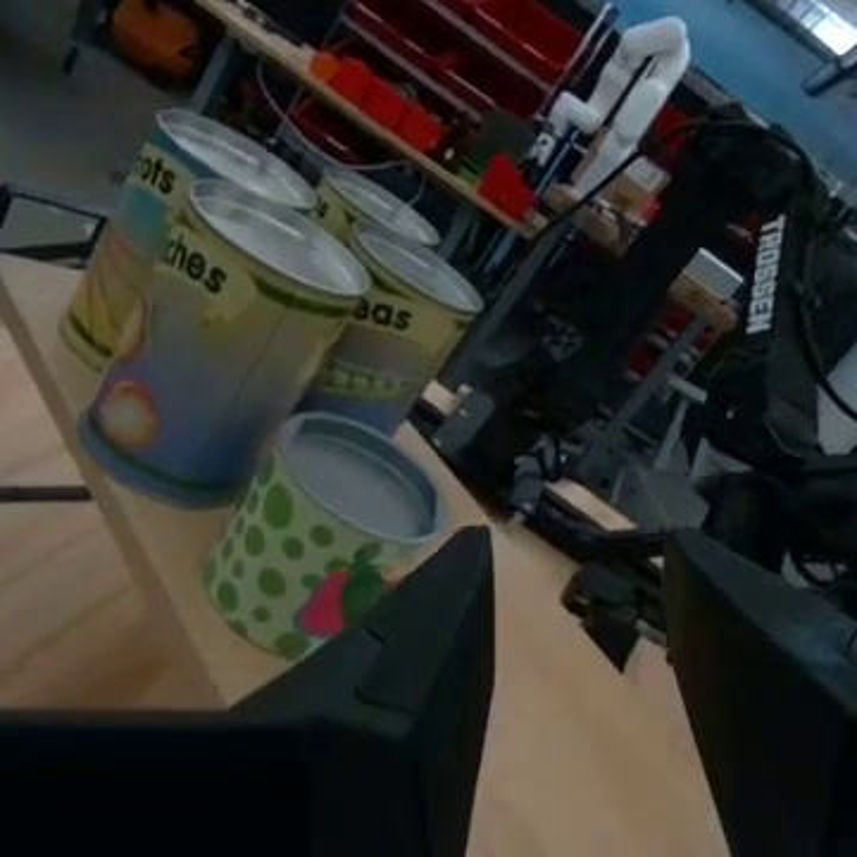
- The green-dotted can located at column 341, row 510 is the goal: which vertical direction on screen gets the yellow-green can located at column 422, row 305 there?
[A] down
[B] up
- [A]
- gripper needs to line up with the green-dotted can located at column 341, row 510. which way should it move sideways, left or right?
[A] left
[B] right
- [A]
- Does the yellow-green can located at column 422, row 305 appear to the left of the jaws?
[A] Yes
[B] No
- [A]
